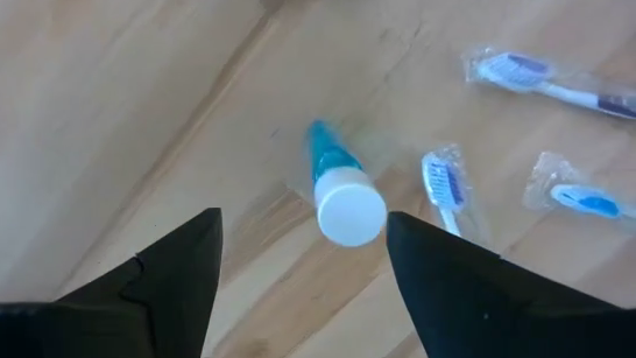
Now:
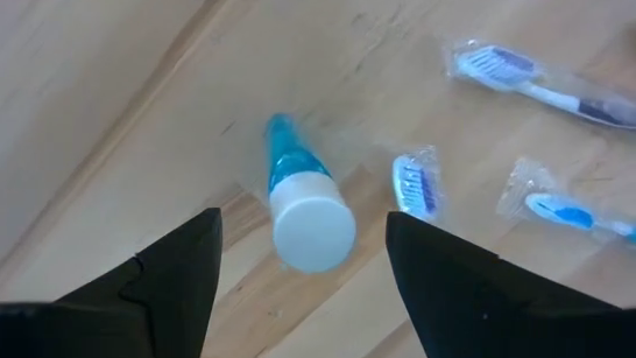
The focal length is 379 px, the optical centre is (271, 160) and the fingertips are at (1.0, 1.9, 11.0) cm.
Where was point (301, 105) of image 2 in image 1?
[338, 112]
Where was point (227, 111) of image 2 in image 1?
[274, 119]
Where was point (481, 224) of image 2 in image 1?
[508, 214]
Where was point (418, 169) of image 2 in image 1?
[444, 165]
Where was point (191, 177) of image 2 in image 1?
[243, 178]
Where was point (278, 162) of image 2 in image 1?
[320, 161]
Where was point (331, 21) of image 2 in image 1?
[361, 39]
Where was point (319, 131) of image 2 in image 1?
[354, 133]
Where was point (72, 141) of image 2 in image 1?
[144, 149]
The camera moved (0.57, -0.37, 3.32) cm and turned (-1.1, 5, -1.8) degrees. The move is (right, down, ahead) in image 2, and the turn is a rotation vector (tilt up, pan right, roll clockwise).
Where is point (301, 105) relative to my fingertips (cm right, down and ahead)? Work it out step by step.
Same point in image 1: (338, 112)
Lens distortion: small
Without the rotation = (338, 112) rotated by (1.1, -5, 1.8) degrees = (306, 107)
Shift in x = 306 - 301 = 5 px, too small to triangulate
Depth ≈ 21.0 cm
Right of the camera = (x - centre x) * depth / focal length = (301 - 271) * 21.0 / 379 = 1.7 cm
Down from the camera = (y - centre y) * depth / focal length = (105 - 160) * 21.0 / 379 = -3.0 cm
Offset = (right, down, depth) - fingertips = (1.7, -3.0, 21.0) - (1.0, 1.9, 11.0) = (0.7, -4.9, 10.0) cm
Between the fingers? no
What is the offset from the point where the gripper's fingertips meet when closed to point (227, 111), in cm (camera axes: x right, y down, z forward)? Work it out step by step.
Same point in image 1: (274, 119)
Lens distortion: small
Without the rotation = (274, 119) rotated by (1.1, -5, 1.8) degrees = (242, 111)
Shift in x = 242 - 227 = 15 px
Pixels from centre = 242 - 271 = -29 px
Depth = (focal length * move right - pixels from centre * move ahead) / shift = (379 * 0.57 - (-29) * 3.32) / 15 = (216.03 - (-96.28)) / 15 = 312.31 / 15 = 20.8 cm
Right of the camera = (x - centre x) * depth / focal length = (227 - 271) * 20.8 / 379 = -2.4 cm
Down from the camera = (y - centre y) * depth / focal length = (111 - 160) * 20.8 / 379 = -2.7 cm
Offset = (right, down, depth) - fingertips = (-2.4, -2.7, 20.8) - (1.0, 1.9, 11.0) = (-3.4, -4.6, 9.8) cm
Between the fingers? no
